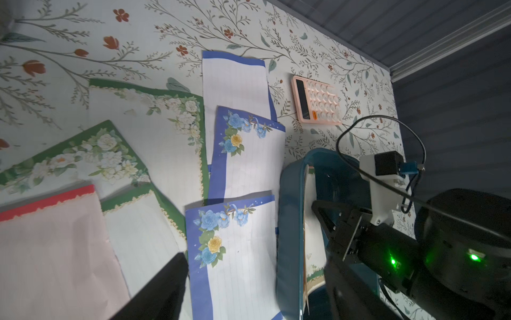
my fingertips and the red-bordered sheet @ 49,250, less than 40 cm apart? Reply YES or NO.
YES

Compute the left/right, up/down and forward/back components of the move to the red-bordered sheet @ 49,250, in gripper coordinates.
18.2 cm to the left; 5.0 cm down; 4.6 cm forward

